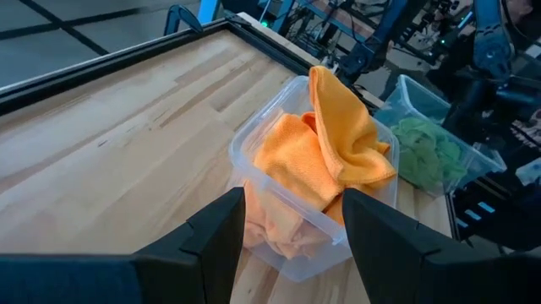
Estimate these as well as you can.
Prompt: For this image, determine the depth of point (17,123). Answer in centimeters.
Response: 34.5

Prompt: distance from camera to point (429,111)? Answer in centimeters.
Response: 68.8

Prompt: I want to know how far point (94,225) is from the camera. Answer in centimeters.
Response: 30.7

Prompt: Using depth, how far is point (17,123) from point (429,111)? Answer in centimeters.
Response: 80.3

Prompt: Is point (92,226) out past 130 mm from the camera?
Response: Yes.

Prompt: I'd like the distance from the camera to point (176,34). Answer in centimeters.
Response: 62.1

